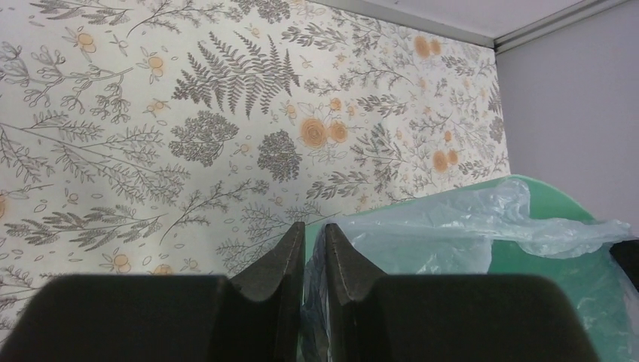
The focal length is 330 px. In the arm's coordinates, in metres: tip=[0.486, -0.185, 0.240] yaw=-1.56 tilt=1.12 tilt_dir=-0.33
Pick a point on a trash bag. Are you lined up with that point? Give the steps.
Trash bag: at (429, 237)
Where the gripper would land if lowered straight down: (196, 227)
Error right in the image ≈ 0.079 m
Error up in the image ≈ -0.007 m
Image right, in the arm's axes = (cos(yaw), sin(yaw)) = (cos(-1.56), sin(-1.56)) = (0.011, -1.000)
Image up, in the arm's axes = (-sin(yaw), cos(yaw)) = (1.000, 0.011)
Move = error right × image right + error up × image up = 0.079 × (0.011, -1.000) + (-0.007) × (1.000, 0.011) = (-0.006, -0.079) m
Goal = tip + move = (0.486, -0.185) + (-0.006, -0.079) = (0.480, -0.264) m
Length of the move = √((-0.006)² + (-0.079)²) = 0.079 m
Lined up (within 0.02 m)? 0.079 ≥ 0.02, so no
